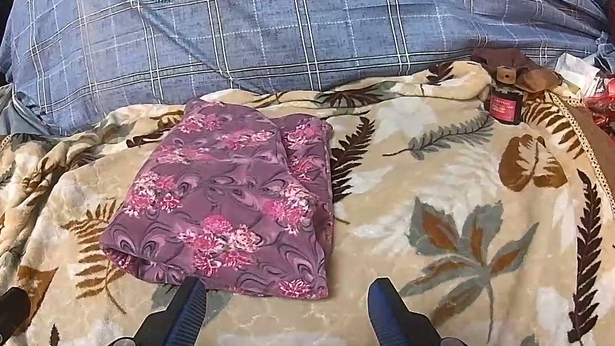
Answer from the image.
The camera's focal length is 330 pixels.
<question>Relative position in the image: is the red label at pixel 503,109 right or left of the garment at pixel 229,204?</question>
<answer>right</answer>
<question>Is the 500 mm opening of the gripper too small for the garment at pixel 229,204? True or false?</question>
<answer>false</answer>
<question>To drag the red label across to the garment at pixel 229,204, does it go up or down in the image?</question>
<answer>down</answer>
